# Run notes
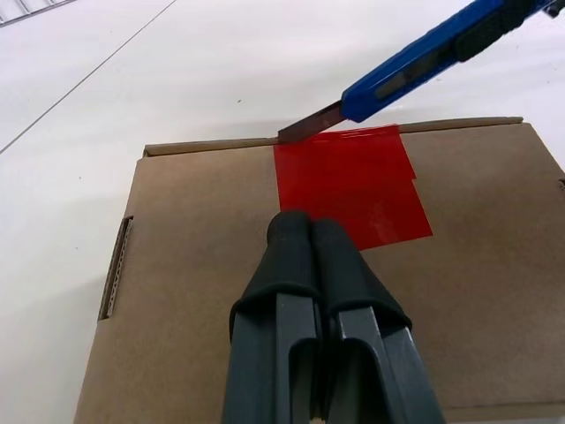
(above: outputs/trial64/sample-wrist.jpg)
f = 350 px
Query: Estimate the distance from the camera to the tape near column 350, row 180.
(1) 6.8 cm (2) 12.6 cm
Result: 2
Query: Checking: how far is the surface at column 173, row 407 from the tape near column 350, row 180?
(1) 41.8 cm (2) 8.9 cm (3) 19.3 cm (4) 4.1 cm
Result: 2
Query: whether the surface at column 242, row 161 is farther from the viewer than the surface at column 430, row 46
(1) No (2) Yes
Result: 2
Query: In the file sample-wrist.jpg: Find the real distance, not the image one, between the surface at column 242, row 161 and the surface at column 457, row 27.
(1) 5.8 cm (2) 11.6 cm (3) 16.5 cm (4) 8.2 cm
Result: 4
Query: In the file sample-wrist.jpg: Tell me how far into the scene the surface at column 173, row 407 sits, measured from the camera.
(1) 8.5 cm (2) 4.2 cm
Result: 1
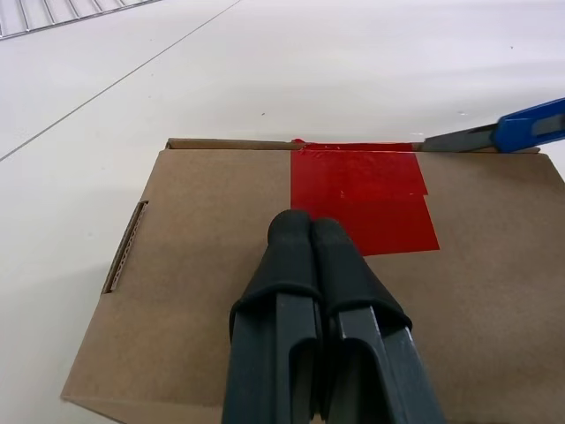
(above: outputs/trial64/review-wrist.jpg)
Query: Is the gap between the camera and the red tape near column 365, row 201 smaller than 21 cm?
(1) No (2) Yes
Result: 2
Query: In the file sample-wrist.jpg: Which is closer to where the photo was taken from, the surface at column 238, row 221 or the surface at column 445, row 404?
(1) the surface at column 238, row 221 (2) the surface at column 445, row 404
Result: 2
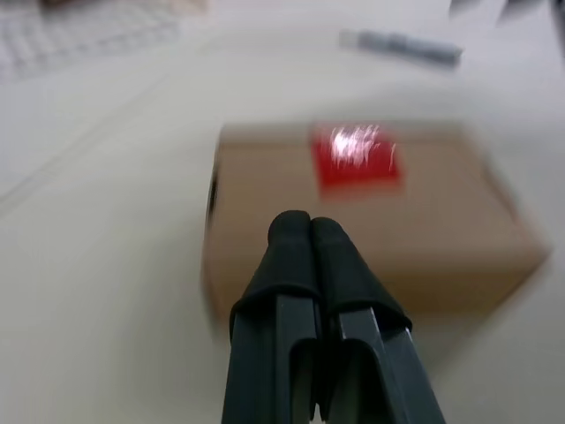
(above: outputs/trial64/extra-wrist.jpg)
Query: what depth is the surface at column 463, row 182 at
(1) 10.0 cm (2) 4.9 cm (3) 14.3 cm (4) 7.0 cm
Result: 3
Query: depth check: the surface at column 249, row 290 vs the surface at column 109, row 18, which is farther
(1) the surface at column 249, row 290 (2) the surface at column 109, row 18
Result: 2
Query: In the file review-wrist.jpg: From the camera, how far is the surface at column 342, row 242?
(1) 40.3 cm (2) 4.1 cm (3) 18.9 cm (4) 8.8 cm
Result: 4
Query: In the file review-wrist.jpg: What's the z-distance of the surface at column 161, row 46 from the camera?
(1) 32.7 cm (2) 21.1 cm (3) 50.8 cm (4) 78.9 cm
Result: 1
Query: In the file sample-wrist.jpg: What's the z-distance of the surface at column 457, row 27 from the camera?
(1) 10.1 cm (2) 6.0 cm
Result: 1
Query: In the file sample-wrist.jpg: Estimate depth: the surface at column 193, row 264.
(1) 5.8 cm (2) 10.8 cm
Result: 2
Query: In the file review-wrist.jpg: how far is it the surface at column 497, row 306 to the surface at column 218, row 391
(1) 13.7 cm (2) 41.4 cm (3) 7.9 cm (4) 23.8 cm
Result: 3
